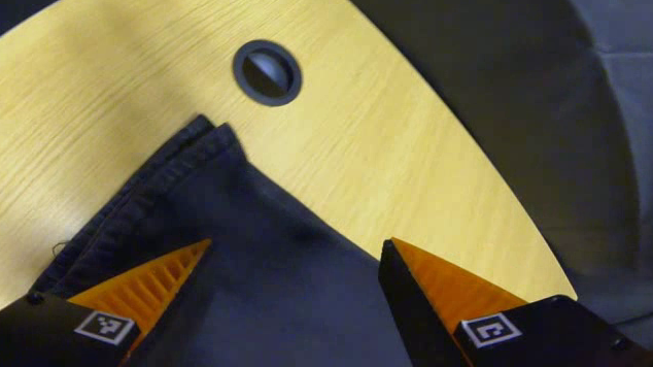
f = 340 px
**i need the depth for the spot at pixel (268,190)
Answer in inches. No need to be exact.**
8 in

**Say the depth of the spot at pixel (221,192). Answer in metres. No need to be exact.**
0.20 m

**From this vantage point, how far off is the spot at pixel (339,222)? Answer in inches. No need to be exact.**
10 in

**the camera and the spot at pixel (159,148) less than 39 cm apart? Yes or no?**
yes

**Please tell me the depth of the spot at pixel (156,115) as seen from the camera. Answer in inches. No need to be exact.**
7 in

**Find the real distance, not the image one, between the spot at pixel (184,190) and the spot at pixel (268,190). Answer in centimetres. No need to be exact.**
5 cm

